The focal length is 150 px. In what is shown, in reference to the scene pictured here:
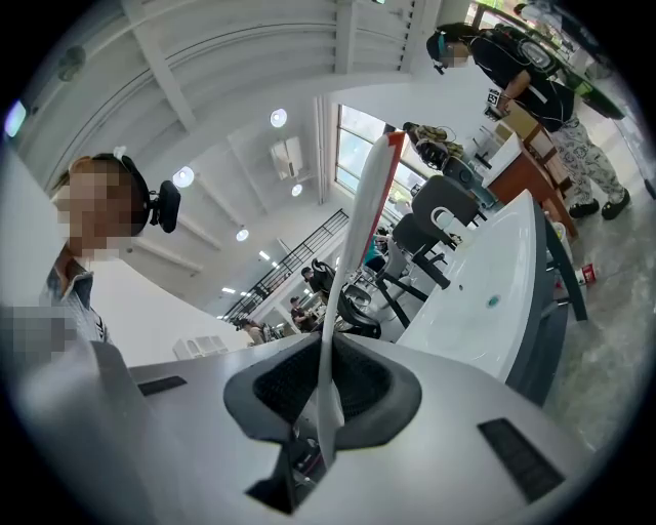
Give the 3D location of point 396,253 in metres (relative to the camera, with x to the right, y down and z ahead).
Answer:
(0.558, -0.041, 1.218)

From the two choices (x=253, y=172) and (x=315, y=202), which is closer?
(x=253, y=172)

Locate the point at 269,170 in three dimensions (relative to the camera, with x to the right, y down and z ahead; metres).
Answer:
(-1.929, -2.865, 4.477)

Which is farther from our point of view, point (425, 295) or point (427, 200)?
point (425, 295)

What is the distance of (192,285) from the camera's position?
15.448 feet

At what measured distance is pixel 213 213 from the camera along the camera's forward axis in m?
4.17

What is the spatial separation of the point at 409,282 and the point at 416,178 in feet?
11.85

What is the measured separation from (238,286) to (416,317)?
624.2cm

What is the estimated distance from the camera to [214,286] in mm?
4996

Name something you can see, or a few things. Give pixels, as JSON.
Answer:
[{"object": "sink", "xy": [482, 297]}, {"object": "squeegee", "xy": [361, 228]}]

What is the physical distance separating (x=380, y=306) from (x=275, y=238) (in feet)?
18.18

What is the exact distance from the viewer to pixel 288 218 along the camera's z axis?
6052 mm

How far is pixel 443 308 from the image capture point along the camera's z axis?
0.45 meters

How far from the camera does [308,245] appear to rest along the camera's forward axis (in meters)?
5.97

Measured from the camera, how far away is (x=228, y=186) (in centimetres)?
389.5

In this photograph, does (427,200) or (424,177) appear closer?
(427,200)

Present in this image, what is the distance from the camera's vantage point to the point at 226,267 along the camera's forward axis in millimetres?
5351

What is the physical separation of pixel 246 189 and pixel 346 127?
3.62m
